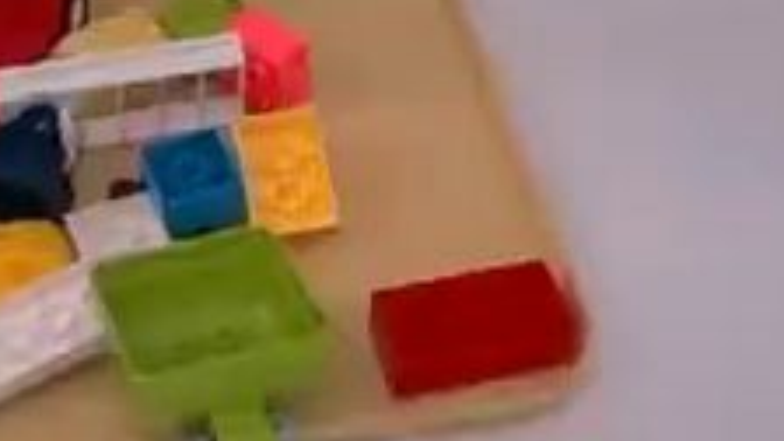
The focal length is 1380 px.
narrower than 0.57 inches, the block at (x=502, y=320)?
no

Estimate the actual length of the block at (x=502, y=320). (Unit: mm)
I'd guess 68 millimetres.

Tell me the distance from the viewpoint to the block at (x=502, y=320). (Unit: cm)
Looks like 46.4 centimetres.

